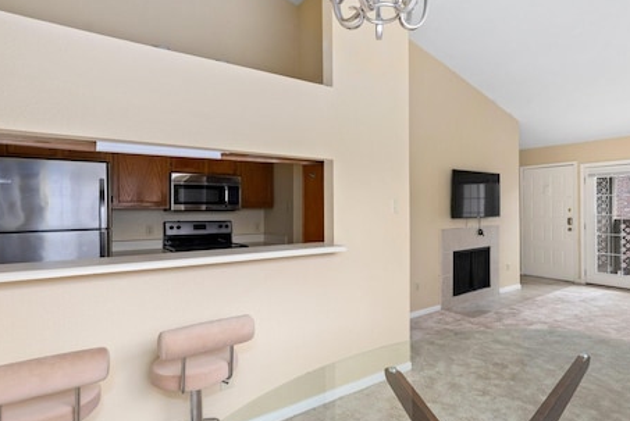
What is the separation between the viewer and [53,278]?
6.17 feet

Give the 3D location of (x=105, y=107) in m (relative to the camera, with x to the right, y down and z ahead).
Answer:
(-1.01, -0.50, 2.01)

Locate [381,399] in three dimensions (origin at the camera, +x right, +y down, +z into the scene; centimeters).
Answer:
(34, 93, 185)

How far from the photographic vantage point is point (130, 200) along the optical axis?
357cm

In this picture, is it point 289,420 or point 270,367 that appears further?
point 270,367

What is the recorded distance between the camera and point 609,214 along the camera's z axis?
552cm

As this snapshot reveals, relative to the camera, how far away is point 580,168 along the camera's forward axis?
19.0ft

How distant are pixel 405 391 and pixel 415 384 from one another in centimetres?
22

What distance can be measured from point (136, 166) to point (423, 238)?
3138 millimetres

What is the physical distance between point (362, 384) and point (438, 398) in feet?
1.45

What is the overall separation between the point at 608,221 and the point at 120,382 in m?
6.66

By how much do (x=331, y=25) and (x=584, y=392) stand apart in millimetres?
2727

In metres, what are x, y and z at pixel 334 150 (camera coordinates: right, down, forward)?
(0.15, -0.42, 2.70)

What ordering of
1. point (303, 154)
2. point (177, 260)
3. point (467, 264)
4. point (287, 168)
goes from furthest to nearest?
1. point (467, 264)
2. point (287, 168)
3. point (303, 154)
4. point (177, 260)

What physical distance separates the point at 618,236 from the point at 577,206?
0.73m

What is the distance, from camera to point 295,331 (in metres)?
2.55

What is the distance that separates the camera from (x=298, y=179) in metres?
3.84

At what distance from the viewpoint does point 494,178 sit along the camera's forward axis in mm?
5191

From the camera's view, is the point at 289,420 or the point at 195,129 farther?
the point at 195,129

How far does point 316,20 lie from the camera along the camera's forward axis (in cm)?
339

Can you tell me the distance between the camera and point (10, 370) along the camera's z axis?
1505mm

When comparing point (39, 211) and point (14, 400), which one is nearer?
point (14, 400)

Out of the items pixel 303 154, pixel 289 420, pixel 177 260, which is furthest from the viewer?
pixel 303 154
